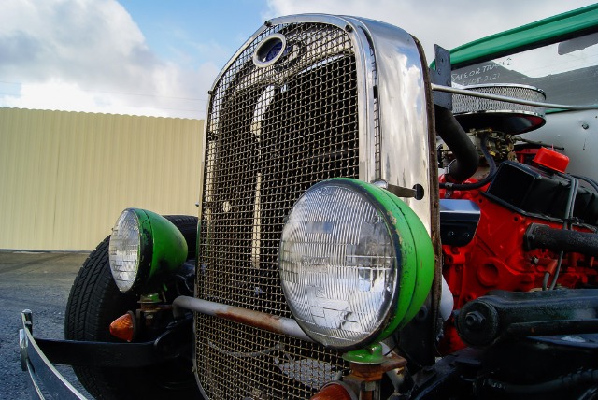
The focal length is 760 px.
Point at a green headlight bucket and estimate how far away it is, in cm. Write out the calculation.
Location: (404, 250)
Edges: (383, 189), (411, 318)
Span in the image = √((411 − 383)² + (318 − 189)²) = 132 px
Actual span ≈ 14.8 cm
Depth = focal length × actual span ÷ span in the image = 760 × 14.8 ÷ 132 = 85.2 cm
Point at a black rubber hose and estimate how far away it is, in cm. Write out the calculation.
Location: (456, 146)
Edges: (438, 106), (468, 177)
Span in the image = √((468 − 438)² + (177 − 106)²) = 77 px
Actual span ≈ 12.9 cm
Depth = focal length × actual span ÷ span in the image = 760 × 12.9 ÷ 77 = 127.3 cm
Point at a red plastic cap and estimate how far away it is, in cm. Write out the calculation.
Location: (551, 160)
Edges: (535, 154), (567, 164)
Span in the image = √((567 − 535)² + (164 − 154)²) = 34 px
Actual span ≈ 6.7 cm
Depth = focal length × actual span ÷ span in the image = 760 × 6.7 ÷ 34 = 149.8 cm
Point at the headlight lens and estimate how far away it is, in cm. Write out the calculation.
Location: (354, 263)
Edges: (347, 178), (358, 347)
Span in the image = √((358 − 347)² + (347 − 178)²) = 169 px
Actual span ≈ 19.4 cm
Depth = focal length × actual span ÷ span in the image = 760 × 19.4 ÷ 169 = 87.2 cm
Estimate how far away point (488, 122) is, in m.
1.612
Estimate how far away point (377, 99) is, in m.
1.039
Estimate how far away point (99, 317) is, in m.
1.431
